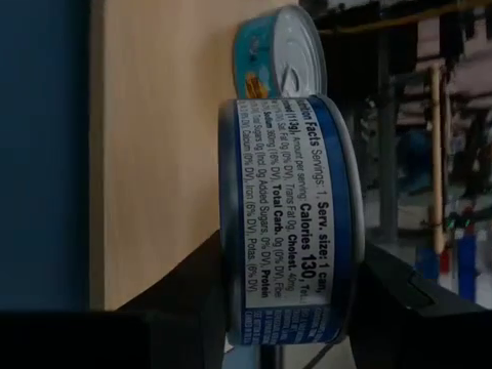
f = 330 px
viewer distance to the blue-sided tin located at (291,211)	3.2 in
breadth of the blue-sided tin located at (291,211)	1.4 in
